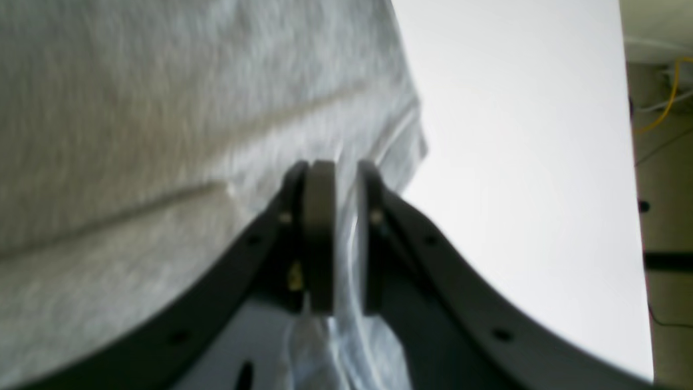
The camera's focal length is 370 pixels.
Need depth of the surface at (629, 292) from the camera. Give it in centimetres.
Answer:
22.4 cm.
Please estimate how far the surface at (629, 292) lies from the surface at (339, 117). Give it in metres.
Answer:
0.210 m.
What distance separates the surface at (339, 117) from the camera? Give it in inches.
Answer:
8.6 in.
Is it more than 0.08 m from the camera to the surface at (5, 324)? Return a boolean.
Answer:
True
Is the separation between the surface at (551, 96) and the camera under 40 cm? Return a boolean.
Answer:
True
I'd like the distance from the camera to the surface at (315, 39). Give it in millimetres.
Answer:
223 mm.
